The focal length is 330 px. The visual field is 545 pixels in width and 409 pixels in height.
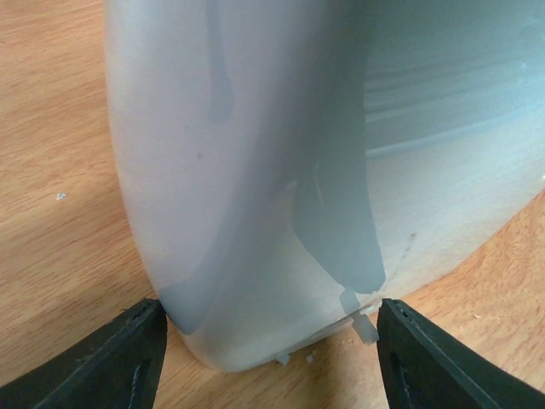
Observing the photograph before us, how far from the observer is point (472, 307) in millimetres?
125

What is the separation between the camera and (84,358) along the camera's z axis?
0.061 metres

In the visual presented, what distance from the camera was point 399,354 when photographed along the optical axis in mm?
79

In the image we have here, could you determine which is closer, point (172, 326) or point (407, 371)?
point (407, 371)

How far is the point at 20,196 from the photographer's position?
13.2 cm

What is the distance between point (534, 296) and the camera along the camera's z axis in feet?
0.424

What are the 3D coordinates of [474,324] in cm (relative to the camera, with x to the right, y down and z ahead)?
(7.6, 4.5, 12.2)

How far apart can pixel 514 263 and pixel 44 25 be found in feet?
0.864

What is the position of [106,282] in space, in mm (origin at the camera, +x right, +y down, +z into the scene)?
(-59, 29, 118)

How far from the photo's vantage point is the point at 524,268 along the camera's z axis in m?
0.135

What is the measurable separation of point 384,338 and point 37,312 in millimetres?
112

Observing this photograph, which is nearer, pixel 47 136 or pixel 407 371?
pixel 407 371

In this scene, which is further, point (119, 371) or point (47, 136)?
point (47, 136)

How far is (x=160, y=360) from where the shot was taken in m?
0.094

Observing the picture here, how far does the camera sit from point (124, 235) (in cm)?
12.8

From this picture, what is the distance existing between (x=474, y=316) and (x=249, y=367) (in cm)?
8.6

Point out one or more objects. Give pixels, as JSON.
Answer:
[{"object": "metronome", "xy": [256, 170]}]

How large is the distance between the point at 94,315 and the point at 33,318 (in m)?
0.020
